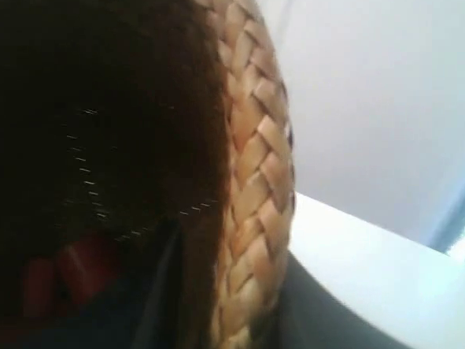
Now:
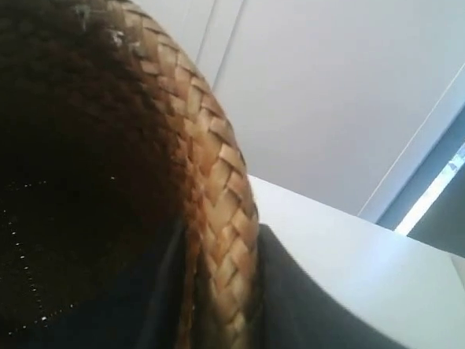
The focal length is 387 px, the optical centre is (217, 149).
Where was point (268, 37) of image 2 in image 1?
[307, 40]
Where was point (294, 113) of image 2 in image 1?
[331, 113]
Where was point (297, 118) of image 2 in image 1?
[333, 119]
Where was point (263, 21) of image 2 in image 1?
[302, 25]
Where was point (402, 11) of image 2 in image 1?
[443, 16]
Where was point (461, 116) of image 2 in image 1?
out of view
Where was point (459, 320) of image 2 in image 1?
out of view
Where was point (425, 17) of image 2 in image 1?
out of view
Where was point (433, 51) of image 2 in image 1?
out of view
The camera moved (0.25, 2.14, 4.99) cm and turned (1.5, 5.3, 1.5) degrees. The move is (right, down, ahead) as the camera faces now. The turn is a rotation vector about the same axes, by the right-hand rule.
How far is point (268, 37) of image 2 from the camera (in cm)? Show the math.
In image 1: (307, 40)
Lens distortion: small
Without the rotation = (307, 40) rotated by (-1.5, -5.3, -1.5) degrees = (267, 51)
Shift in y = 51 - 37 = 14 px
Pixels from centre = 51 - 149 = -98 px
Depth = (focal length * move down - pixels from centre * move ahead) / shift = (387 * 2.14 - (-98) * 4.99) / 14 = (828.18 - (-489.02)) / 14 = 1317.2 / 14 = 94.1 cm
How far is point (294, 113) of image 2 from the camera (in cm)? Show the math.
In image 1: (331, 113)
Lens distortion: small
Without the rotation = (331, 113) rotated by (-1.5, -5.3, -1.5) degrees = (292, 121)
Shift in y = 121 - 113 = 8 px, too small to triangulate
Depth: about 103.9 cm
